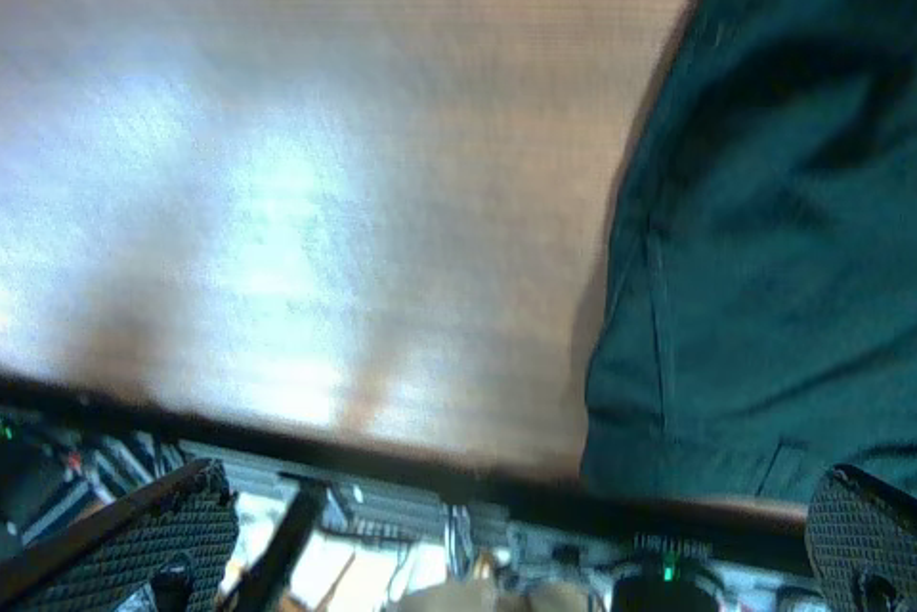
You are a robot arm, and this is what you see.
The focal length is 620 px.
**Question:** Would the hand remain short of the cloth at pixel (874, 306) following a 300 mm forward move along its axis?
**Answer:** No

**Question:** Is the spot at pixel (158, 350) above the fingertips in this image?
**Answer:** Yes

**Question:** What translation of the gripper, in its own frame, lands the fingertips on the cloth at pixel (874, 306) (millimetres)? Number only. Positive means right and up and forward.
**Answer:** [131, -39, 133]

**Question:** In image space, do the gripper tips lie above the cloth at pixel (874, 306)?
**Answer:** No

